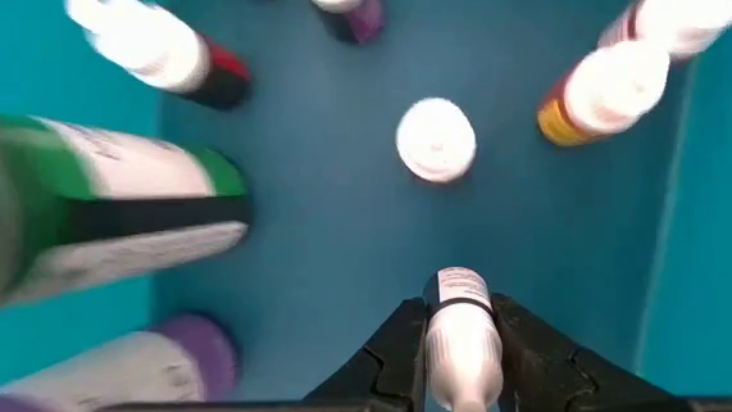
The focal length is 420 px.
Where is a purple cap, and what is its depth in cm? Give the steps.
Position in the image: (192, 331)
Edge pixels: (177, 317), (233, 387)
Size in the image = sqrt((233 - 177)**2 + (387 - 317)**2) = 90 px
Actual size ~ 2.9 cm
Distance = focal length * actual size / size in the image = 420 * 2.9 / 90 = 13.5 cm
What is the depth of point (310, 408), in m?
0.035
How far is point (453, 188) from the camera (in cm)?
13.2
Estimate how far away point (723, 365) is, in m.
0.101
